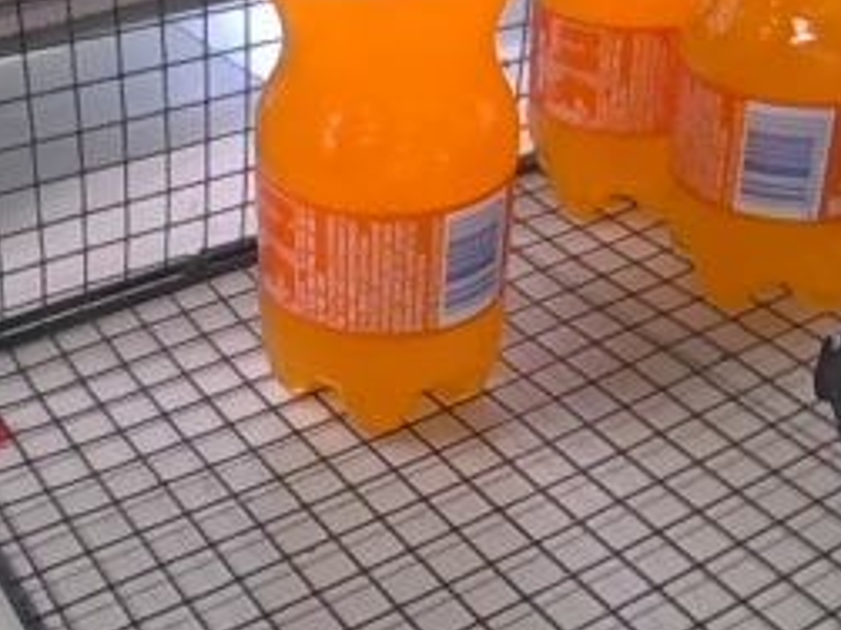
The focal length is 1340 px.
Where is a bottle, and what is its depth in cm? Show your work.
Position in the image: (383, 122)
Opposite edges: (273, 74), (505, 78)
Span in the image = sqrt((505 - 273)**2 + (78 - 74)**2) = 232 px
Real span ~ 5.1 cm
Distance from the camera = focal length * real span / span in the image = 1340 * 5.1 / 232 = 29.5 cm
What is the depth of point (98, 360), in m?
0.365
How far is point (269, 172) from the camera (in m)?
0.308
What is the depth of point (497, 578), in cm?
29.0
